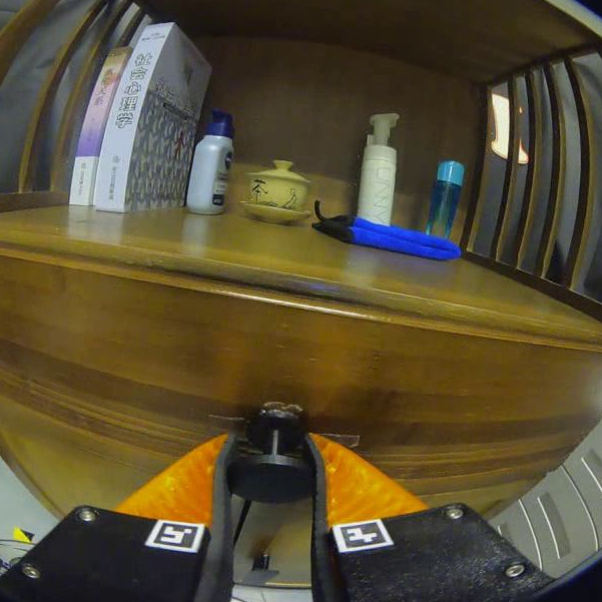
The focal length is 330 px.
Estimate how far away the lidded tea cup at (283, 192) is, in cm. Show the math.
Actual size: about 6.7 cm
Edge pixels: (246, 192), (307, 192)
Size in pixels = 307 - 246 = 61 px
Distance from the camera = focal length * actual size / size in pixels = 330 * 6.7 / 61 = 36.2 cm
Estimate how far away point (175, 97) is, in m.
0.284
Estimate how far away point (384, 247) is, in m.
0.300
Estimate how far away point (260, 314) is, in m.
0.135
